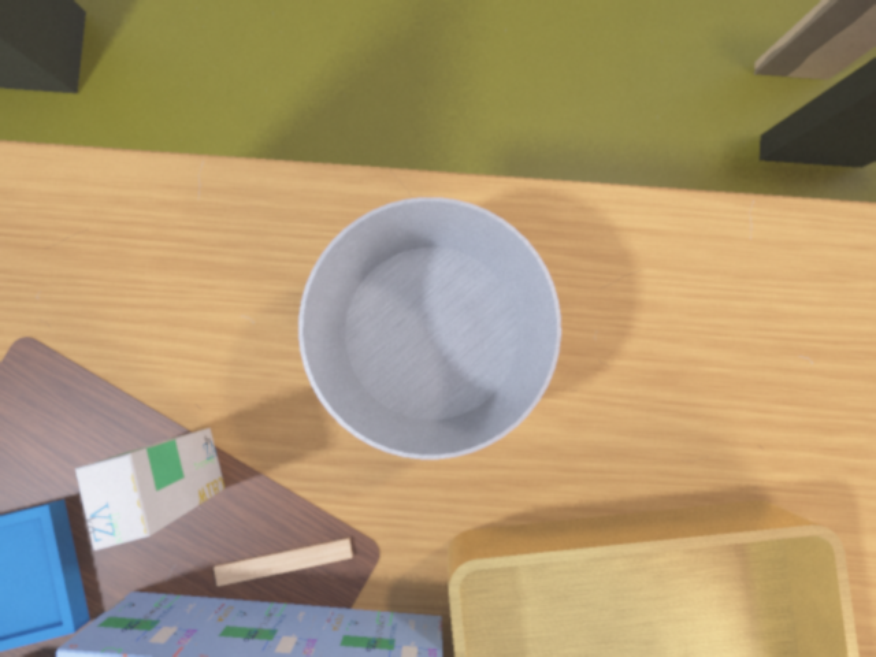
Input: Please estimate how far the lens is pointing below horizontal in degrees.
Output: 87 deg
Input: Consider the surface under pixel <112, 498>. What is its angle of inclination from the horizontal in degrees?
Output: 0 deg
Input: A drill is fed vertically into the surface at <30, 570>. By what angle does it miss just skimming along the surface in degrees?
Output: 90 deg
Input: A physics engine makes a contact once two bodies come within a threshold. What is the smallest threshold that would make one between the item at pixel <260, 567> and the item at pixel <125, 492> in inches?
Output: 1.7 inches
